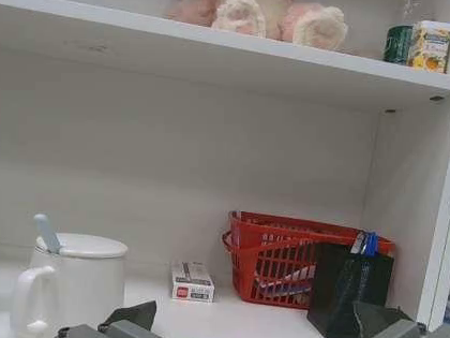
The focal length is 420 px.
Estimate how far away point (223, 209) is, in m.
0.75
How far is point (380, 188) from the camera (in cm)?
72.2
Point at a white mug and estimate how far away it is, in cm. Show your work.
Position in the image: (71, 288)
Endpoints: (15, 287), (122, 302)
Size in pixels = √((122 - 15)² + (302 - 287)²) = 108 px
True size ≈ 9.9 cm
Depth = focal length × true size / size in pixels = 420 × 9.9 / 108 = 38.5 cm
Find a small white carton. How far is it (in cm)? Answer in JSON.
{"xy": [192, 282], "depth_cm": 58.7}
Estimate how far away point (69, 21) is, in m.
0.49
